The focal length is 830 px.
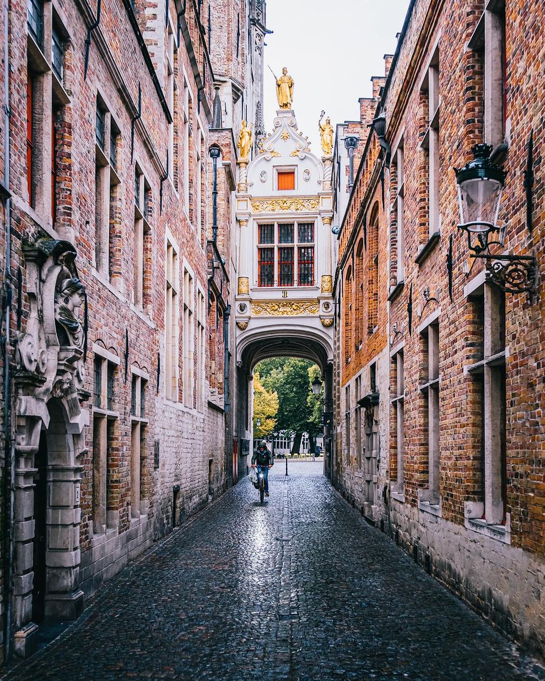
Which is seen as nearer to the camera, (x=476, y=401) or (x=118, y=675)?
(x=118, y=675)

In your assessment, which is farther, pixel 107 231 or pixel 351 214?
pixel 351 214

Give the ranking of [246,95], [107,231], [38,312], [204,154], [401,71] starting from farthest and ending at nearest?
[246,95], [204,154], [401,71], [107,231], [38,312]

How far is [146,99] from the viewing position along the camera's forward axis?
42.2ft

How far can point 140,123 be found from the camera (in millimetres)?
12188

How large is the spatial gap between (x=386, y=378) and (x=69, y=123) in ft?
27.7

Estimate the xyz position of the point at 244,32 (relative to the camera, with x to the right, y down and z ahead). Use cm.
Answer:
(-144, -1607, 4341)

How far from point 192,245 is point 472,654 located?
14238 mm

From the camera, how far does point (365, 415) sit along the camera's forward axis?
18.8 m

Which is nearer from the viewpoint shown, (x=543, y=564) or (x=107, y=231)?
(x=543, y=564)

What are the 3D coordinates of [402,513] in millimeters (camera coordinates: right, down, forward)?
(1932, 2572, 12336)

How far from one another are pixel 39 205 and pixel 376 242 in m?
12.8

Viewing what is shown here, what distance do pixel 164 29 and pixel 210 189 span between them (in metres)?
12.9

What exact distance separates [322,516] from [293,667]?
12.1m

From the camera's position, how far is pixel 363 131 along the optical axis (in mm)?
26438

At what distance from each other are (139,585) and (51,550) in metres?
1.94

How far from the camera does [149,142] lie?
12992 millimetres

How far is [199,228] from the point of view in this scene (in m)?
20.8

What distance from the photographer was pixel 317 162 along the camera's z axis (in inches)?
1431

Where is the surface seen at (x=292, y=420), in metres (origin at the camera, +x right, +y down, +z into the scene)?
(1.64, 6.69, 69.81)

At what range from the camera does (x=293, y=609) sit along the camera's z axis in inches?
314

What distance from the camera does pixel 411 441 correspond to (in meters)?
11.9

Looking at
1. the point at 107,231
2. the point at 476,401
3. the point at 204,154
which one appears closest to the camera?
the point at 476,401
